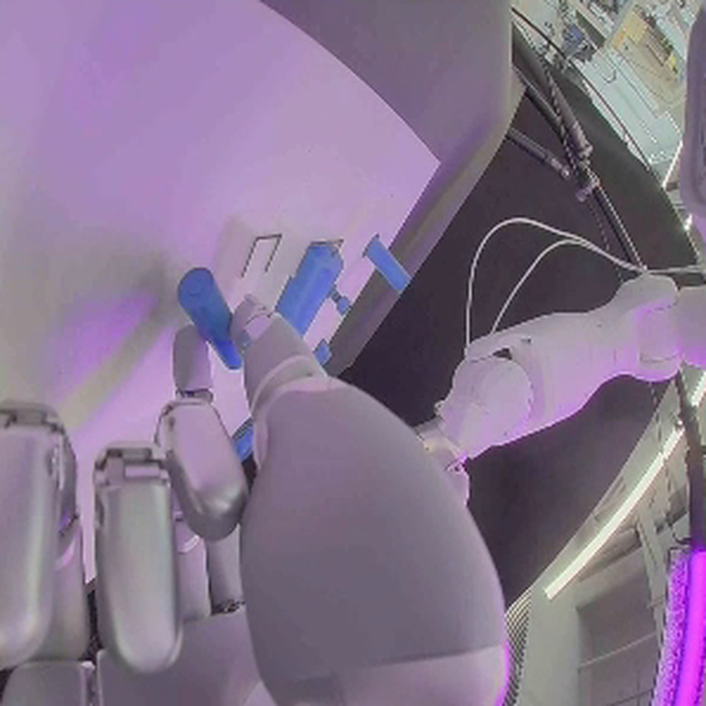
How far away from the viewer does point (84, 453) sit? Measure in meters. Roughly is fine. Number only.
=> 0.12
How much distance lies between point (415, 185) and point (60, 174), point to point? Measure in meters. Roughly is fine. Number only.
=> 0.31
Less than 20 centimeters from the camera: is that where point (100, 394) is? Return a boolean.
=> true
